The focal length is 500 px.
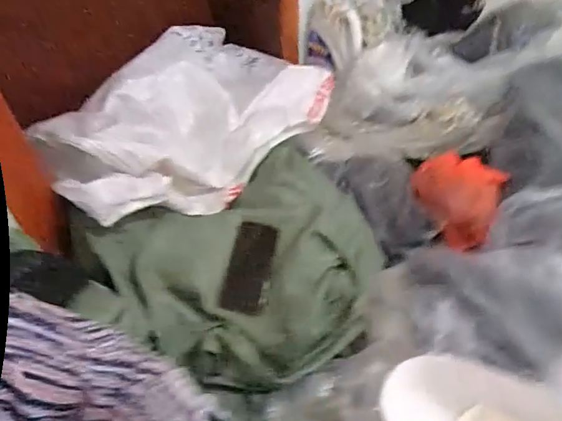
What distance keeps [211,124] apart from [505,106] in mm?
729

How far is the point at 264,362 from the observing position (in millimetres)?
786

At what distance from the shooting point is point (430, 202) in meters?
1.03

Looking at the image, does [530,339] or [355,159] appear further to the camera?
[355,159]

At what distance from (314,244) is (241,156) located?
299 mm

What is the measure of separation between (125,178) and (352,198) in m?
0.47

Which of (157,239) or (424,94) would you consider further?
(424,94)

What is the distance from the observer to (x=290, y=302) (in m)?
0.82

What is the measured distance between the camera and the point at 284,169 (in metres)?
1.03

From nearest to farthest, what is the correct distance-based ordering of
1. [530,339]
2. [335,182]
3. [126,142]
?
[530,339], [126,142], [335,182]

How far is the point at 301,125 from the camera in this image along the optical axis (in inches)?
42.53

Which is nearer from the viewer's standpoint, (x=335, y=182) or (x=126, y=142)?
(x=126, y=142)

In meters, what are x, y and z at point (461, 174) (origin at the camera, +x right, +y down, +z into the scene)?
(0.371, -0.075, 1.022)

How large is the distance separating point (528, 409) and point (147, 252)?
2.042 feet

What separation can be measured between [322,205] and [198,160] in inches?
10.73

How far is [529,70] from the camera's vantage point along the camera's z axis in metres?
1.23

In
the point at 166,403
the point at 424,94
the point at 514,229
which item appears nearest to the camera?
the point at 166,403

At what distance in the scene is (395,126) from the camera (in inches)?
52.55

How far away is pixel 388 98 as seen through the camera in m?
1.31

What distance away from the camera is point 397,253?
38.93 inches

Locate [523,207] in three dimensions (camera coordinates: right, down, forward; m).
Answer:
(0.486, -0.006, 0.993)

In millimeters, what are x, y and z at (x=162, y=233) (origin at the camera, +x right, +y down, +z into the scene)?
(-212, 41, 886)

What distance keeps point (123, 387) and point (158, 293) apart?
0.49 m
